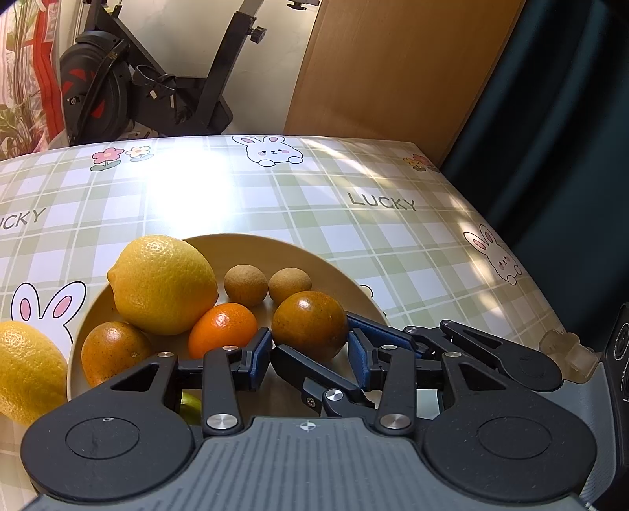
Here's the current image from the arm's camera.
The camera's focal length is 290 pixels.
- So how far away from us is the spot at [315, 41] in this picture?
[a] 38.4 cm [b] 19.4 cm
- [a]
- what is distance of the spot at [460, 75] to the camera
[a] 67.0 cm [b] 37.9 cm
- [b]
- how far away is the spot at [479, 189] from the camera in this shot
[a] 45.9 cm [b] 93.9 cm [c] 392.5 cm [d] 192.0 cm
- [a]
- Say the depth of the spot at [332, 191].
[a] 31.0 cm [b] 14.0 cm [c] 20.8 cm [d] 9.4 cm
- [a]
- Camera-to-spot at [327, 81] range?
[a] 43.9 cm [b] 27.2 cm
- [a]
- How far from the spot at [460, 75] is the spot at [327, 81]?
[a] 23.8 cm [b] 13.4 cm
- [a]
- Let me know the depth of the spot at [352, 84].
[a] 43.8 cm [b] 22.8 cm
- [a]
